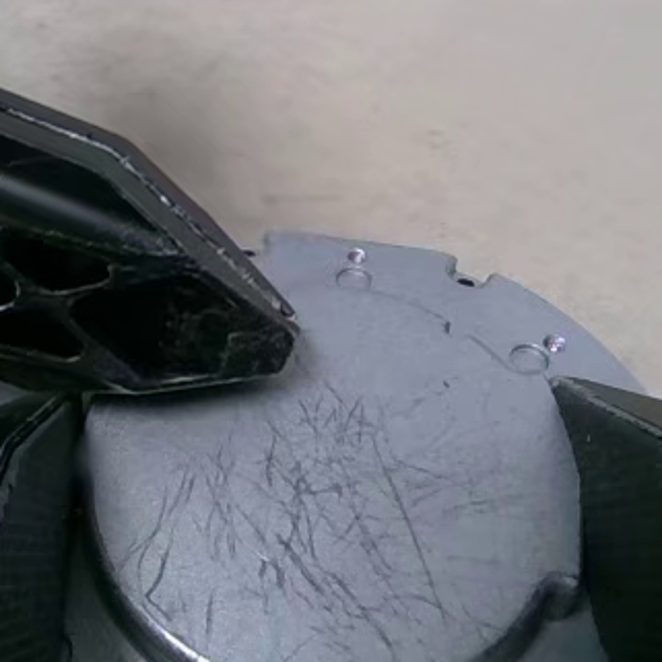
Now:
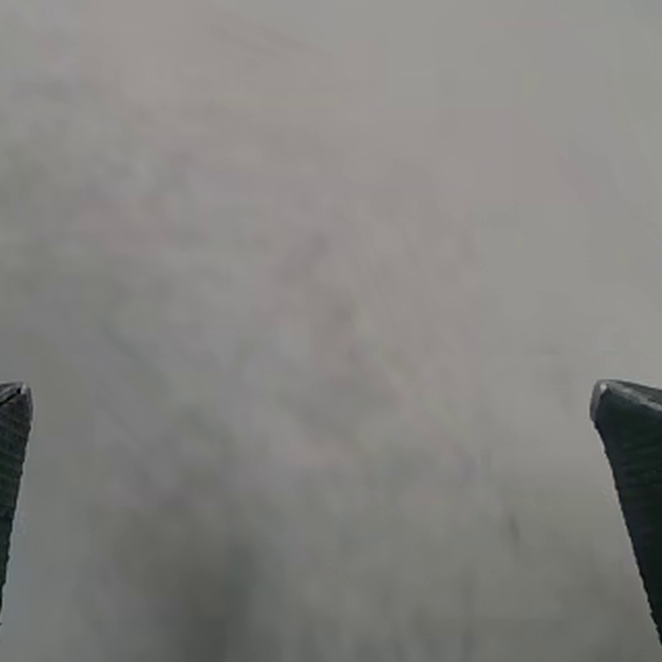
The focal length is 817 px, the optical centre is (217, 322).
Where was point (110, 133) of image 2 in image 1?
hidden
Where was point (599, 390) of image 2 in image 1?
on the gripper
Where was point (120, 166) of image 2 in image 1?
out of view
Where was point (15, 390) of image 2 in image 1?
on the gripper
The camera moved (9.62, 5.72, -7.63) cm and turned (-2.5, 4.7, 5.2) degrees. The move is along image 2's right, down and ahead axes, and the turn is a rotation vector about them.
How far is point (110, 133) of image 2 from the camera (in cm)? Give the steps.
Match in image 1: hidden, so can't triangulate
Depth by eye ≈ 22.9 cm
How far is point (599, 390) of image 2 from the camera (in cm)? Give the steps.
Match in image 1: it moves with the camera, so can't triangulate
Depth by eye ≈ 10.1 cm
